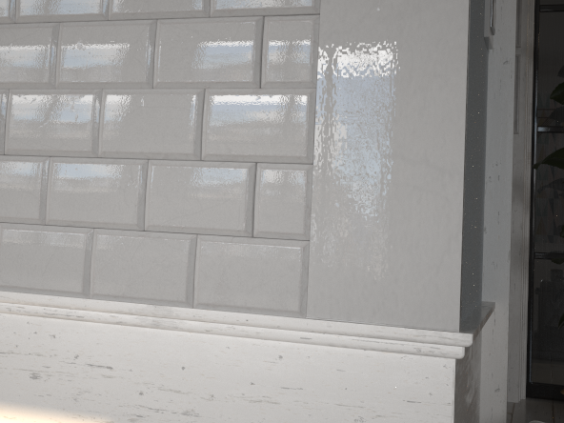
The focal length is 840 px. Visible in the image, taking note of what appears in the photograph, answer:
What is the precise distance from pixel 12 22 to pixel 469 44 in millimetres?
810

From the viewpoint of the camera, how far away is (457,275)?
1.25 m

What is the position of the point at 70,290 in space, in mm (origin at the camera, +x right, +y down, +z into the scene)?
(-359, 133, 1439)

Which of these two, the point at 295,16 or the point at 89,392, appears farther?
the point at 89,392

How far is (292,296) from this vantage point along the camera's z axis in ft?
4.34

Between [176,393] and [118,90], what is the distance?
52 centimetres

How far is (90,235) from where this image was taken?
4.71 ft

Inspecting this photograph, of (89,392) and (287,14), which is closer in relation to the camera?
(287,14)

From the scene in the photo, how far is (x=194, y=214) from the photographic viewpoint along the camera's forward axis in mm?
1375

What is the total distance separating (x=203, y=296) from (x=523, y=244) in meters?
2.74

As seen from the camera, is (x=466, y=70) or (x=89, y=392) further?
(x=89, y=392)

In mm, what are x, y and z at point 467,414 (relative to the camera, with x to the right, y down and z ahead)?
(320, 350, 1504)

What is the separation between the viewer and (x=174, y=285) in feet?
4.53

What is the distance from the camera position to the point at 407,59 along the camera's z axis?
1.28 m

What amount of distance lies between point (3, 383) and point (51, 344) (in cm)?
12

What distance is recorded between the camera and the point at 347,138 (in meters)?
1.30

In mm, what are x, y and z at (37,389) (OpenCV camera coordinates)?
(-425, 307, 1481)

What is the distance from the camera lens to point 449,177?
126cm

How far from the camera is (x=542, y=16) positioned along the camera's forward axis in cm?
392

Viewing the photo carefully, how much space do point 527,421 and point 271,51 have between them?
253cm

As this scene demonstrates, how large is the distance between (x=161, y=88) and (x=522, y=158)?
270 centimetres

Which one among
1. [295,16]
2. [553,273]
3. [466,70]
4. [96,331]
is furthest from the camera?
[553,273]

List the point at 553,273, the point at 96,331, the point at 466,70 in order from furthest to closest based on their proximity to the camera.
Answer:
1. the point at 553,273
2. the point at 96,331
3. the point at 466,70
